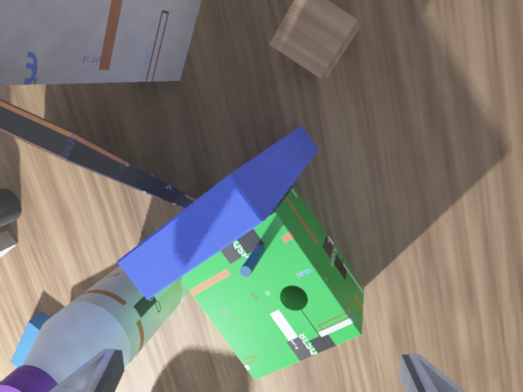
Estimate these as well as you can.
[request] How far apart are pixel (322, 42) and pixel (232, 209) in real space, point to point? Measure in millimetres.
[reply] 113
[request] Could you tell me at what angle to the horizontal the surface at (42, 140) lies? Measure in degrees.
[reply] 27
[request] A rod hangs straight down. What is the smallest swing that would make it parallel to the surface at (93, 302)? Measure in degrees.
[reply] 1
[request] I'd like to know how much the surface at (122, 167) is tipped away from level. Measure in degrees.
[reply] 90
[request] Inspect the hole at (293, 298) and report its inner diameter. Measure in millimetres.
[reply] 15
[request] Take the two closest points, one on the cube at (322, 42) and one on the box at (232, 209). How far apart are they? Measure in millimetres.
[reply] 30
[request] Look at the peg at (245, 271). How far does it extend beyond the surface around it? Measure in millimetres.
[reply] 26
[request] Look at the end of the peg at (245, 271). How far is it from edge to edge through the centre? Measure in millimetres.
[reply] 6
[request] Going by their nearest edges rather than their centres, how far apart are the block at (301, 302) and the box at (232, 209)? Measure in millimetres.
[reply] 9
